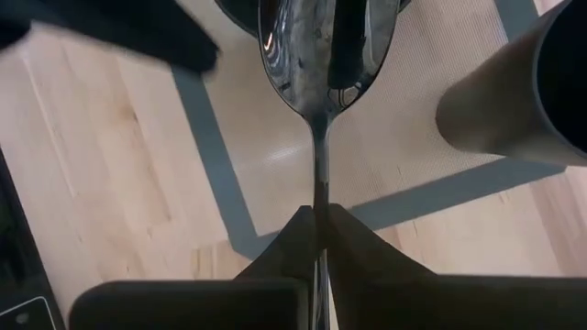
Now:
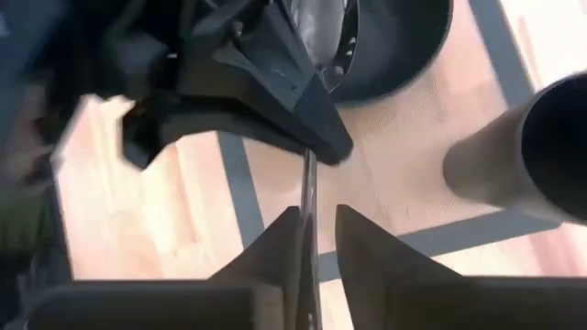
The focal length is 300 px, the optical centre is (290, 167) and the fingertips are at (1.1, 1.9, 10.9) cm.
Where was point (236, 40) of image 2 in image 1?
out of view
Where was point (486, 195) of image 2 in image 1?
[486, 143]
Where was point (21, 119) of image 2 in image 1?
out of view
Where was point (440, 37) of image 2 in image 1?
out of view
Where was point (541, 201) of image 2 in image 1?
[556, 140]
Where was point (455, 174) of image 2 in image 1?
[450, 123]
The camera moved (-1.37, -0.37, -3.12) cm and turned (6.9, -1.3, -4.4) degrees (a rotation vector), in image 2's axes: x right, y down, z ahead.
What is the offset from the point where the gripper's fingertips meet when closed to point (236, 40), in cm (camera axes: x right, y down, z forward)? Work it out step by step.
Same point in image 1: out of view, so can't triangulate
Depth ≈ 10.1 cm
Right of the camera = (x - centre x) · depth / focal length = (236 - 290) · 10.1 / 300 = -1.8 cm
Down from the camera = (y - centre y) · depth / focal length = (40 - 167) · 10.1 / 300 = -4.3 cm
Offset = (right, down, depth) - fingertips = (-1.8, -4.3, 10.1) - (1.1, 1.9, 10.9) = (-2.9, -6.2, -0.8) cm
Between the fingers? no
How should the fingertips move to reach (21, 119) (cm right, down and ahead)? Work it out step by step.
Same point in image 1: out of view, so can't triangulate
Depth ≈ 8.9 cm
Right of the camera = (x - centre x) · depth / focal length = (21 - 290) · 8.9 / 300 = -8.0 cm
Down from the camera = (y - centre y) · depth / focal length = (119 - 167) · 8.9 / 300 = -1.4 cm
Offset = (right, down, depth) - fingertips = (-8.0, -1.4, 8.9) - (1.1, 1.9, 10.9) = (-9.1, -3.3, -2.0) cm
Between the fingers? no
